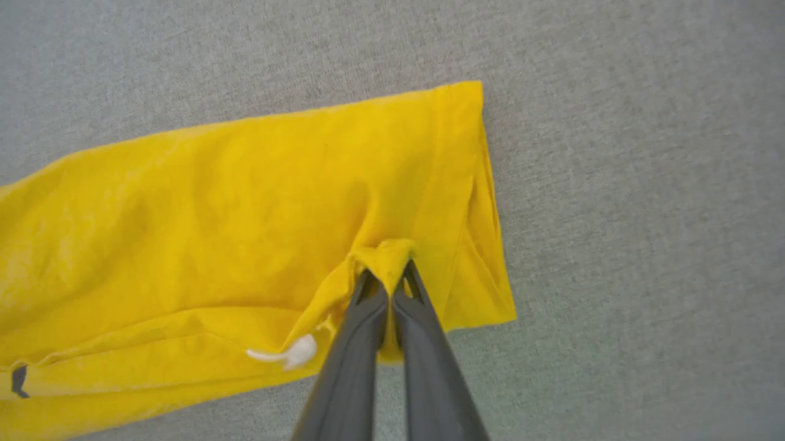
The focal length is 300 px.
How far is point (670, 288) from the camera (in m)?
0.105
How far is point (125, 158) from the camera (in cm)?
11.8
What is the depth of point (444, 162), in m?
0.102
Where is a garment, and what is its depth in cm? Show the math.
Pixel: (192, 236)
Edges: (209, 125), (270, 385)
Size in the image = sqrt((270 - 209)**2 + (385 - 125)**2) = 267 px
Actual size ~ 10.4 cm
Depth = focal length * actual size / size in the image = 300 * 10.4 / 267 = 11.7 cm
